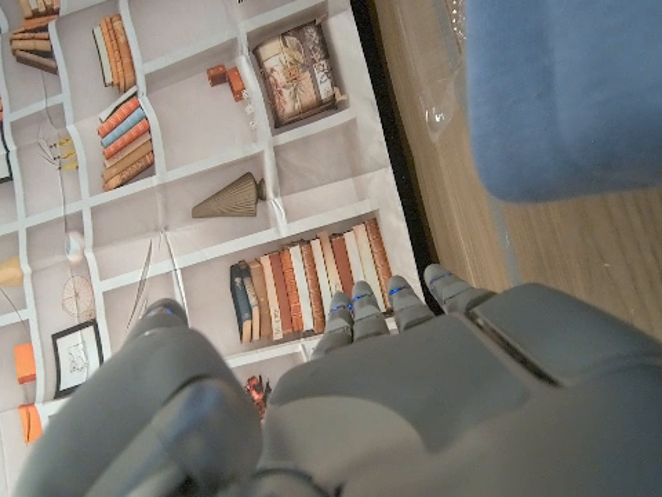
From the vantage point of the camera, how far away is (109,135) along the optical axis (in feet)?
1.829

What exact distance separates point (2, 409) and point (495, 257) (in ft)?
2.710

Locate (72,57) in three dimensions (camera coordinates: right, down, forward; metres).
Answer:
(-0.500, -0.338, 0.567)

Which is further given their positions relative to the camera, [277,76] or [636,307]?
[277,76]

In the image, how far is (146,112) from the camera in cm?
55.0

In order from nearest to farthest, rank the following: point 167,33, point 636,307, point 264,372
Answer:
point 636,307
point 264,372
point 167,33

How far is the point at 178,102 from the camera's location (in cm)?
54.3

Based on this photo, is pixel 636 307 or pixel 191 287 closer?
pixel 636 307

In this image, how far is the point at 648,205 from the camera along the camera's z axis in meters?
0.140

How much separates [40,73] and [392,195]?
28.04 inches

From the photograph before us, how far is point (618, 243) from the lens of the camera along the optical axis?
0.158 metres

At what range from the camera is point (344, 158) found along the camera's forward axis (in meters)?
0.499

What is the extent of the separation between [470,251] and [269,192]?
31.3cm

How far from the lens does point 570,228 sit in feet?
0.616

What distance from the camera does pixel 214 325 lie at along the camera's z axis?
19.42 inches

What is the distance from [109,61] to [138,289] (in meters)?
0.397

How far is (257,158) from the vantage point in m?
0.524

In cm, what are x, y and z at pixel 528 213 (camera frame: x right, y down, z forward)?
(13.6, -2.2, 22.5)

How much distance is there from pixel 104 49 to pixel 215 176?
0.321 metres

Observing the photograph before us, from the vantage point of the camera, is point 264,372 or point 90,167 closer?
point 264,372

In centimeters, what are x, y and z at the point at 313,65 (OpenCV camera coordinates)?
(-3.1, -27.7, 51.6)

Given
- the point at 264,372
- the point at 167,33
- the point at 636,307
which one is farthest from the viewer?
the point at 167,33

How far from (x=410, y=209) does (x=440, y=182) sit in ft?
0.407
